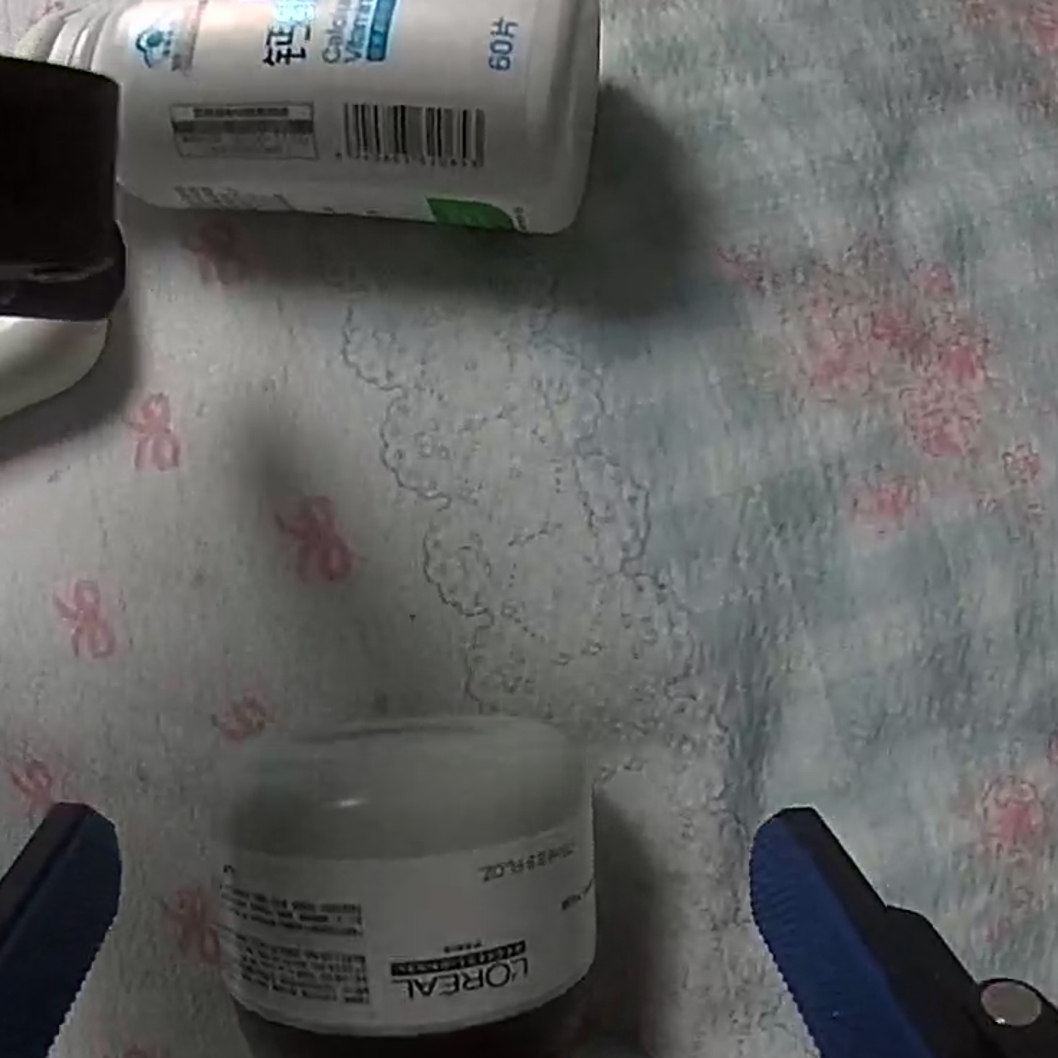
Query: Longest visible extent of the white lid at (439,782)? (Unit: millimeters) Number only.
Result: 45
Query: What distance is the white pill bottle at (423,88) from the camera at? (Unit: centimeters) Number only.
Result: 11.5
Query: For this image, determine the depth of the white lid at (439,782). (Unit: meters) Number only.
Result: 0.103
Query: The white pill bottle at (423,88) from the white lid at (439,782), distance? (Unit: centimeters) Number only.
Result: 9.6
